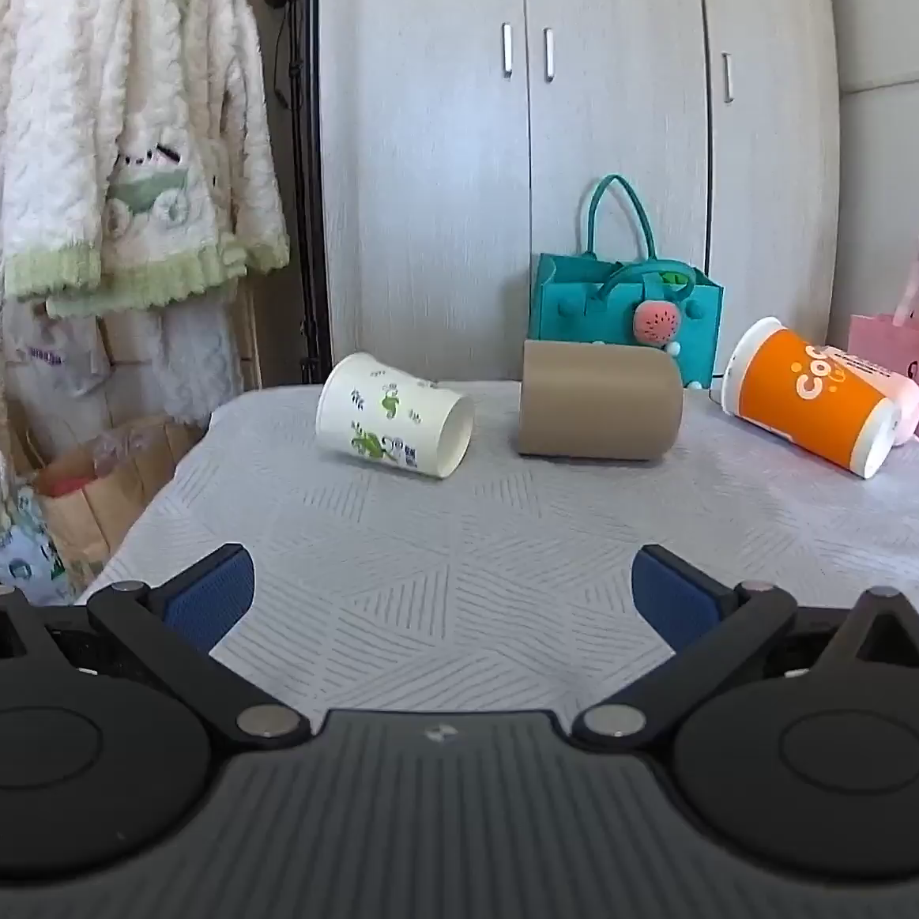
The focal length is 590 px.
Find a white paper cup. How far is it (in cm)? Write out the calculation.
Pixel: (395, 416)
Opposite edges: (319, 395), (471, 435)
Size in pixels = sqrt((471 - 319)^2 + (435 - 395)^2) = 157 px
Actual size ≈ 9.8 cm
Distance from the camera = focal length * actual size / size in pixels = 590 * 9.8 / 157 = 36.8 cm
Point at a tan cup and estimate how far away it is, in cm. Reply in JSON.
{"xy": [598, 401], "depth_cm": 35.0}
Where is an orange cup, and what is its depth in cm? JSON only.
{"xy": [814, 399], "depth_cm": 35.5}
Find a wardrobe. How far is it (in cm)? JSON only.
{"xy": [589, 122], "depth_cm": 89.5}
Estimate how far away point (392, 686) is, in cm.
20.2
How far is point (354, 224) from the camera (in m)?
0.94
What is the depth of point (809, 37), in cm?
83.6
